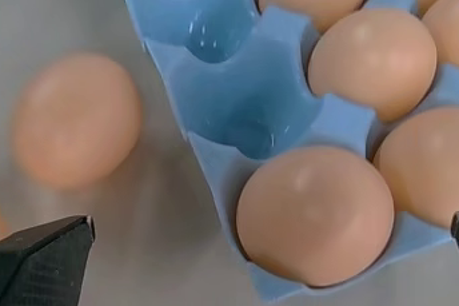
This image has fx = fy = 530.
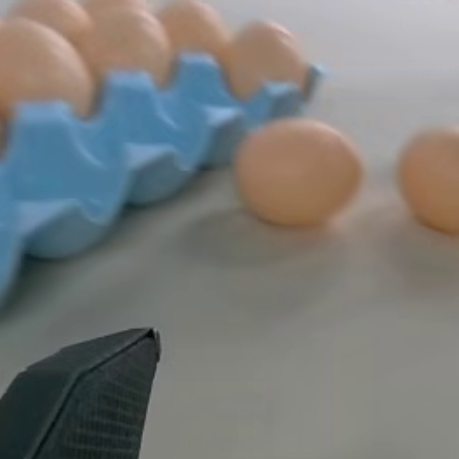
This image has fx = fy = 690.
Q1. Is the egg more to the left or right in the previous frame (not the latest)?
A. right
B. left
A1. A

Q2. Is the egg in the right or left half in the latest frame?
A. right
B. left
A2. A

